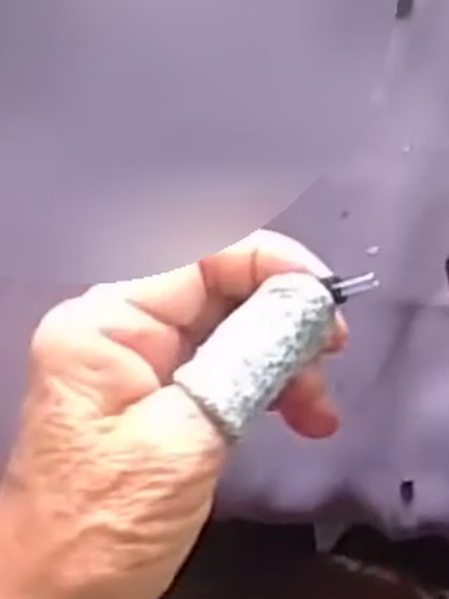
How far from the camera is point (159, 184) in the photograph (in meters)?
0.357

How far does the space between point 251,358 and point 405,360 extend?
0.097 metres

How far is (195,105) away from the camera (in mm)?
356

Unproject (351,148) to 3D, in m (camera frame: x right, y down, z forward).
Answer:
(0.043, -0.051, 0.347)

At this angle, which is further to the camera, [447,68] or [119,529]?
[447,68]

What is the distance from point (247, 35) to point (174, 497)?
0.170 metres

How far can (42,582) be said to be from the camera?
10.13 inches

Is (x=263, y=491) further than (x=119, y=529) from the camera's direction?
Yes

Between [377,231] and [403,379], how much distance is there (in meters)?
0.050

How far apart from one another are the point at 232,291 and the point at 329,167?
0.283 feet

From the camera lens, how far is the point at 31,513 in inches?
10.29

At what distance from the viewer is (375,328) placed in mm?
346

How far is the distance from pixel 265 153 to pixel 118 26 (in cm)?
6.7

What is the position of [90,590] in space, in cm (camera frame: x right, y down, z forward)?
(-3.1, 6.8, 25.5)

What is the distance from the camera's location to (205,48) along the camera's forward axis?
13.97 inches

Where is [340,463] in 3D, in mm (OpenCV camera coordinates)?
(38, 54, 348)

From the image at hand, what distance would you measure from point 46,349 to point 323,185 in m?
0.123

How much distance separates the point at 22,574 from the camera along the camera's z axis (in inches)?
10.22

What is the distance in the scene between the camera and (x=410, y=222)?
343mm

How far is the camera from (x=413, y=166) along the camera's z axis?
0.344 metres
